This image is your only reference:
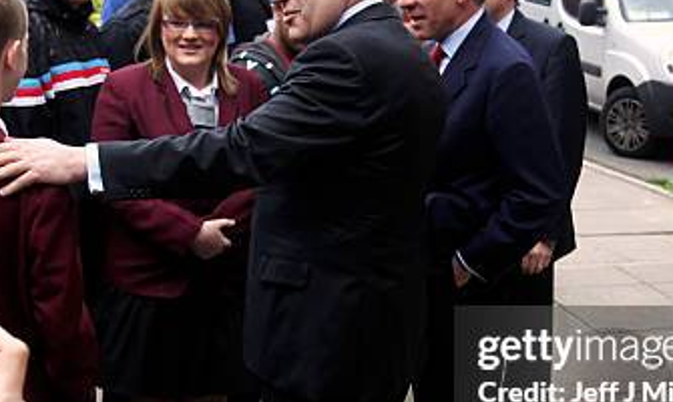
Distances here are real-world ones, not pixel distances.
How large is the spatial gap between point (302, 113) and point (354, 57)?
183 millimetres

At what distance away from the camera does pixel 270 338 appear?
2798 millimetres

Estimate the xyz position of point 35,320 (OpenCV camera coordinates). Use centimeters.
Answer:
(-74, 29, 264)

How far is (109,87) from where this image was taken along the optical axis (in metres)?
3.52

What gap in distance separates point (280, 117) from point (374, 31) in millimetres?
323

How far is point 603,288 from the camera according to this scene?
6427 millimetres

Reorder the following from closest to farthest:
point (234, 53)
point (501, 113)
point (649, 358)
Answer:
point (501, 113) → point (234, 53) → point (649, 358)

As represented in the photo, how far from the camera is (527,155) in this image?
129 inches

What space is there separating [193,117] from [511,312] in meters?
1.28

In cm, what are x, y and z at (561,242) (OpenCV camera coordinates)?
(86, 16, 410)

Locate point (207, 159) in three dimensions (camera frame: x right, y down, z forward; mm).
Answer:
(-317, -101, 2667)

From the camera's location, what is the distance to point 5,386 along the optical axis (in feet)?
4.48

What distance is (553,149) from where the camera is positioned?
3.31 m

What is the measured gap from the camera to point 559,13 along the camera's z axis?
38.7 ft

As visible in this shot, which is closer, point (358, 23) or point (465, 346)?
point (358, 23)

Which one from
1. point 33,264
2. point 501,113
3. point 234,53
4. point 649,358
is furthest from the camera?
point 649,358

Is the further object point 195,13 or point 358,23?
point 195,13

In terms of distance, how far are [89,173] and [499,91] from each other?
4.18ft

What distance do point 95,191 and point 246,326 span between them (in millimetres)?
577

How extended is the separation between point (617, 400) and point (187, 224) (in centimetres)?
249

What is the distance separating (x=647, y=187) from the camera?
911 cm

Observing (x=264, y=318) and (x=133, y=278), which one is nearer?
(x=264, y=318)

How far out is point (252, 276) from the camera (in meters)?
2.88
